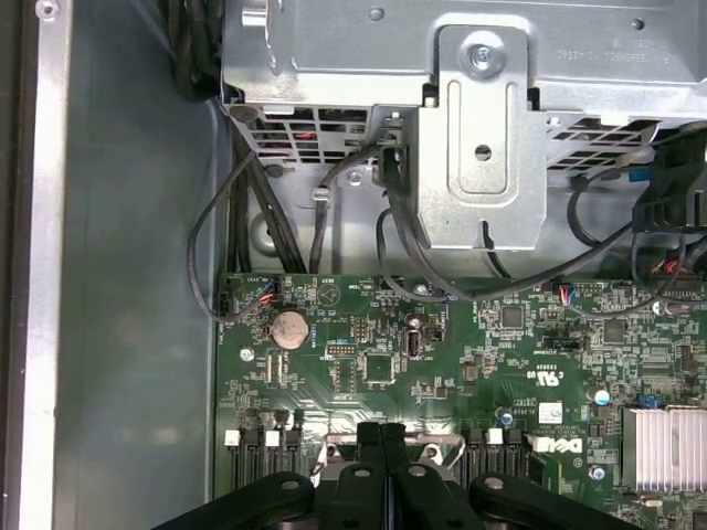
distance camera the motherboard @ 442,352
about 9.5 in
Find the distance between the spot at pixel 357,187 and the motherboard @ 442,352.
about 4.2 in
Which of these two is further from the camera: the spot at pixel 665,479, the spot at pixel 325,481?
the spot at pixel 665,479
Between the spot at pixel 665,479 and the spot at pixel 515,44, what's the distance?
about 9.3 in
Estimate depth: the spot at pixel 357,187.
about 10.1 in
What distance is there between the spot at pixel 221,176 and the spot at pixel 488,396?
about 7.5 in
What's the range from the camera to the spot at pixel 465,324?
about 9.5 in
